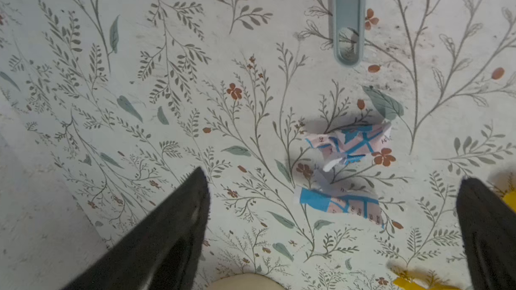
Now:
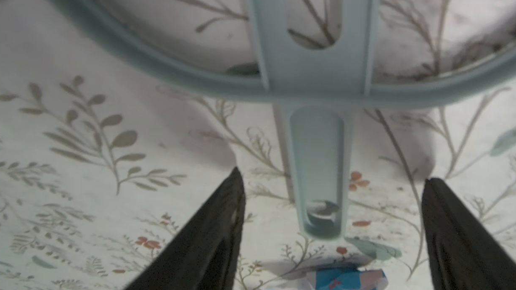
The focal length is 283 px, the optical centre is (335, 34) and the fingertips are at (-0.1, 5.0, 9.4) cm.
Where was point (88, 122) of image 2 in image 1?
out of view
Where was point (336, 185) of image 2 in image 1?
[357, 14]
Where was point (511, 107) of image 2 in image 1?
out of view
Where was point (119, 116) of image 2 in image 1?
out of view
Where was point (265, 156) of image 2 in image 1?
out of view
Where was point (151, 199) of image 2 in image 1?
[248, 38]
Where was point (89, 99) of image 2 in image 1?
out of view
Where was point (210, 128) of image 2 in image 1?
out of view
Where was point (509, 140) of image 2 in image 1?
out of view
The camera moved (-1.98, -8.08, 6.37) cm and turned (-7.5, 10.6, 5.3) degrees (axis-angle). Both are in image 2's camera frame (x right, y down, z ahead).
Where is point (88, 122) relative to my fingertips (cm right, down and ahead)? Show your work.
Same point in image 1: out of view, so can't triangulate
Depth ~ 9.1 cm
Right of the camera = (x - centre x) * depth / focal length = (88 - 335) * 9.1 / 283 = -7.9 cm
Down from the camera = (y - centre y) * depth / focal length = (122 - 34) * 9.1 / 283 = 2.8 cm
Offset = (right, down, depth) - fingertips = (-7.9, 2.8, 9.1) - (-0.1, 5.0, 9.4) = (-7.8, -2.2, -0.3) cm
Between the fingers? no
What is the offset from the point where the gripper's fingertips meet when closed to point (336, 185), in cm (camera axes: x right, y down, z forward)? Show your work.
Same point in image 1: (357, 14)
Lens distortion: small
Without the rotation = (357, 14) rotated by (7.5, -10.6, -5.3) degrees = (301, -24)
Shift in y = -24 - 185 = -209 px
Pixels from centre = -24 - 34 = -58 px
Depth = (focal length * move down - pixels from centre * move ahead) / shift = (283 * (-8.08) - (-58) * 6.37) / (-209) = (-2286.64 - (-369.46)) / (-209) = -1917.18 / (-209) = 9.2 cm
Right of the camera ~ 0.0 cm
Down from the camera ~ 4.6 cm
Offset = (right, down, depth) - fingertips = (0.0, 4.6, 9.2) - (-0.1, 5.0, 9.4) = (0.1, -0.4, -0.2) cm
Between the fingers? yes
